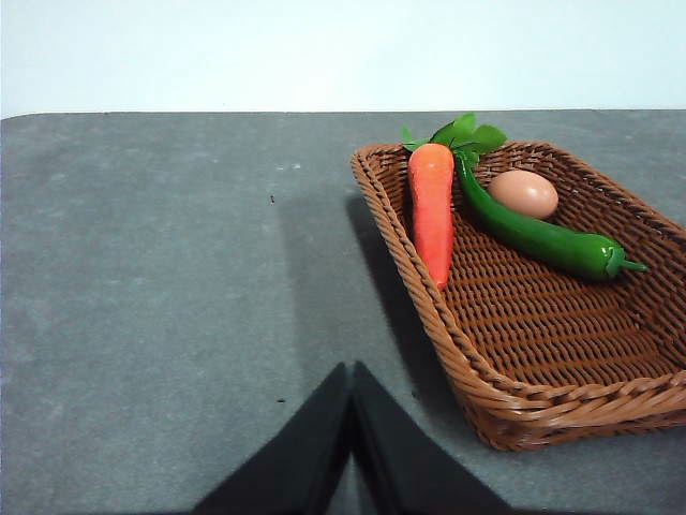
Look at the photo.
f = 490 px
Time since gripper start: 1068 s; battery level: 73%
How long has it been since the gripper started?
It has been 1068 seconds since the gripper started.
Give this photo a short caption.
Toy food in a basket on a grey table
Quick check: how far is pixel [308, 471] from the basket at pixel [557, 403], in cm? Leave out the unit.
15.1
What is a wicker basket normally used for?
It is used for holding or carrying things such as food.
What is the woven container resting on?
A grey tabletop
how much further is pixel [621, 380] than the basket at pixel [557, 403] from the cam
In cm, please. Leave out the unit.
8.3
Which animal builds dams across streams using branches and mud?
The beaver
